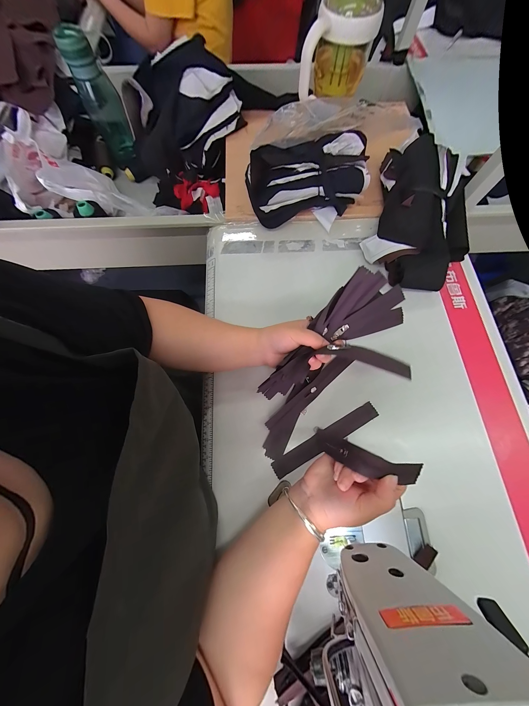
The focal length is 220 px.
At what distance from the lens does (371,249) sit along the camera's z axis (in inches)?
17.02

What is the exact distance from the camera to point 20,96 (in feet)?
1.722

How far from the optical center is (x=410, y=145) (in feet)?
1.438

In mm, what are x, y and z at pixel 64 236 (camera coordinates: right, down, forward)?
(-444, -258, 494)

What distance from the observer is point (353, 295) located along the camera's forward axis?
295 millimetres

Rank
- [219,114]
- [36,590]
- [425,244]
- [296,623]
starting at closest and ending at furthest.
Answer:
[36,590] → [296,623] → [425,244] → [219,114]

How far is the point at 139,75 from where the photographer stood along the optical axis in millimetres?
645

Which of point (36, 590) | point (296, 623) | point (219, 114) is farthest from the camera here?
point (219, 114)

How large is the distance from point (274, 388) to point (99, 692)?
276 mm

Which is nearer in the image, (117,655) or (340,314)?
(117,655)

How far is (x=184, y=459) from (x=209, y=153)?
2.314 feet

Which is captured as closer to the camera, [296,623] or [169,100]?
[296,623]

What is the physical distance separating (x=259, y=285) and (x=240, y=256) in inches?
3.03

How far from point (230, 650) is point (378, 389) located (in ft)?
1.161

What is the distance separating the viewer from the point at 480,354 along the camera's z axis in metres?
0.397

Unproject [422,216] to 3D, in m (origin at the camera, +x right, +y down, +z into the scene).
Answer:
(0.292, -0.251, 0.409)

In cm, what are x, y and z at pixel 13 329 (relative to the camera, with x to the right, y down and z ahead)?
(-18.3, -1.7, 16.2)

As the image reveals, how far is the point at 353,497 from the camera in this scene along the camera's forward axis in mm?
239

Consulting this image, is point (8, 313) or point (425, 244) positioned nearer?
point (8, 313)

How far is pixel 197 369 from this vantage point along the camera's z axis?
0.357 metres

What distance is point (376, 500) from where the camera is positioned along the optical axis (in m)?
0.228

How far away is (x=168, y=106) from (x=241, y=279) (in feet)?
1.672

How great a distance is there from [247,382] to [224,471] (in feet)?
0.456
